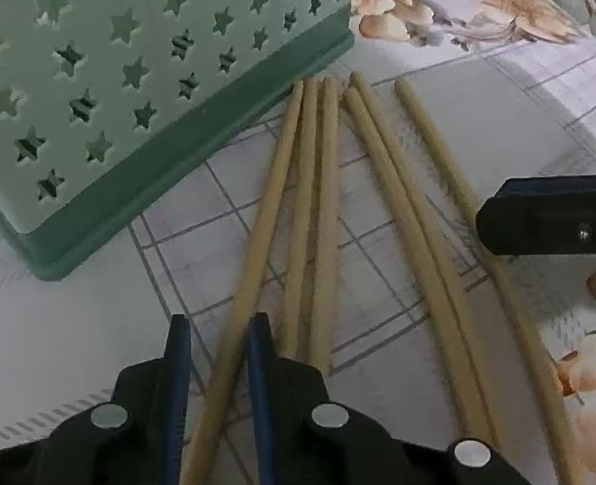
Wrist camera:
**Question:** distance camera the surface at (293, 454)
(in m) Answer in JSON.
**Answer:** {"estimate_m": 0.075}

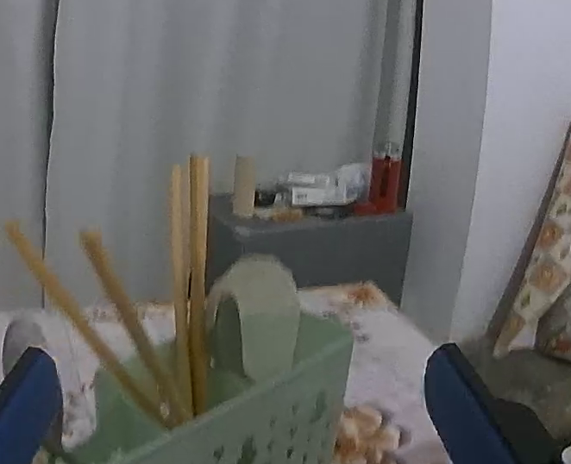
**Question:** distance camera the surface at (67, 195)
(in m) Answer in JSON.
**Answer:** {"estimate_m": 1.204}

